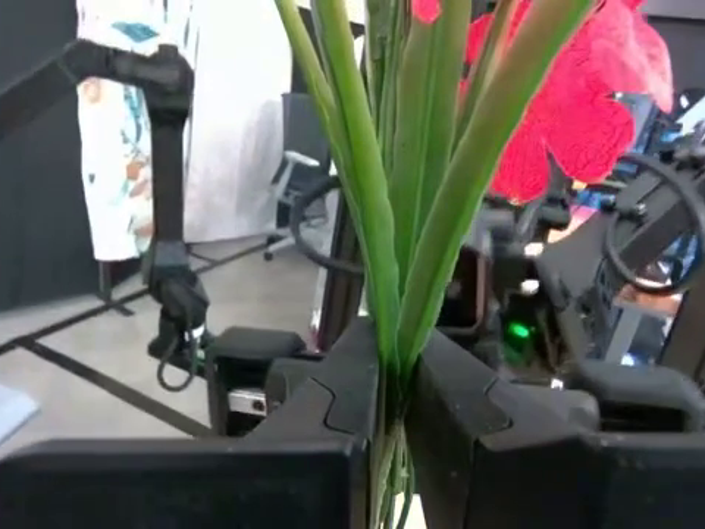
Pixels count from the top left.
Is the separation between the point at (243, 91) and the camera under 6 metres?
yes

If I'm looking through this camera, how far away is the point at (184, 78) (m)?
about 0.574 metres

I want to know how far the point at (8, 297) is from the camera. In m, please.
about 2.105 metres

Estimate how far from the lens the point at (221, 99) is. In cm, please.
about 297.6 centimetres

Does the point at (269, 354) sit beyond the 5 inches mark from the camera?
yes

